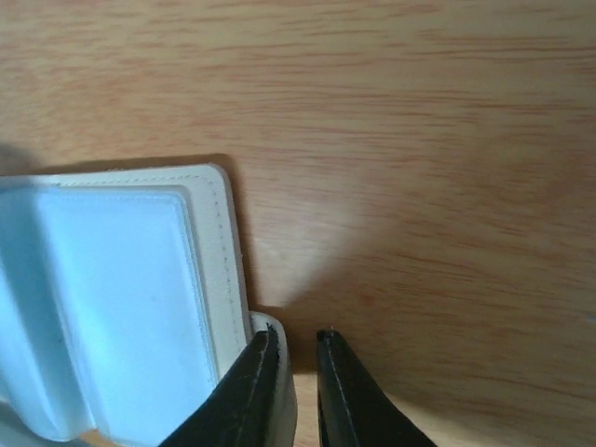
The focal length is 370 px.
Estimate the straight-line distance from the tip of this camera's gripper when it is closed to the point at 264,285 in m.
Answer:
0.019

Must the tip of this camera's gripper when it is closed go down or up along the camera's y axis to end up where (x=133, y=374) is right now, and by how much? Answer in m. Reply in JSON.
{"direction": "down", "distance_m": 0.018}

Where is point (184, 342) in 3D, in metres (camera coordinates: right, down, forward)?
(-0.033, 0.036, 0.108)

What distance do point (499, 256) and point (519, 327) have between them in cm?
1.6

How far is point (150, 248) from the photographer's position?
10.2cm

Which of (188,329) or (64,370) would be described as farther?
(64,370)

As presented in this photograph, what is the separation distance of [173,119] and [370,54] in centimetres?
5.1

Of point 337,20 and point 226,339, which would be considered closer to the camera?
point 337,20

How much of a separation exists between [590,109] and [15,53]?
0.145 meters

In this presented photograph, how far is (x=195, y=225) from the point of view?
0.310 ft

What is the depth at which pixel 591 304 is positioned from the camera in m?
0.069

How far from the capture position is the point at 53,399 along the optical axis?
13.5cm

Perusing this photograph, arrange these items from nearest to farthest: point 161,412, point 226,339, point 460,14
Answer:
point 460,14
point 226,339
point 161,412

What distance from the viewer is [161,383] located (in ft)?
0.387

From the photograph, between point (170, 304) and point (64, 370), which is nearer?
point (170, 304)

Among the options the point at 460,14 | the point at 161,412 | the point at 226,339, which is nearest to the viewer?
the point at 460,14

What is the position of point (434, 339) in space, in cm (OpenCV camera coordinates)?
(3.2, 2.7, 8.3)

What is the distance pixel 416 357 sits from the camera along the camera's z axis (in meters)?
0.086

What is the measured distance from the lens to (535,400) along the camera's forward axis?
0.256 feet

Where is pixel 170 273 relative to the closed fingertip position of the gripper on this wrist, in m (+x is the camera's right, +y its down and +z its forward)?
(-0.035, -0.019, 0.006)

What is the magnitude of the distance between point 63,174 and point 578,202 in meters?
0.133

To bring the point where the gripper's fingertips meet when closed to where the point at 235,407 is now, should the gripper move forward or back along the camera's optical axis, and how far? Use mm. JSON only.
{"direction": "back", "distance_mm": 37}

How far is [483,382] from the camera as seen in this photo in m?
0.082

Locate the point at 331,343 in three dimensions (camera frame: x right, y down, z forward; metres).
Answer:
(0.008, 0.028, 0.084)

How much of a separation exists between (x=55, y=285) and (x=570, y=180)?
0.489 feet

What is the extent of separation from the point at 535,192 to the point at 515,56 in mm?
24

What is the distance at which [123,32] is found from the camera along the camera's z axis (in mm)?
91
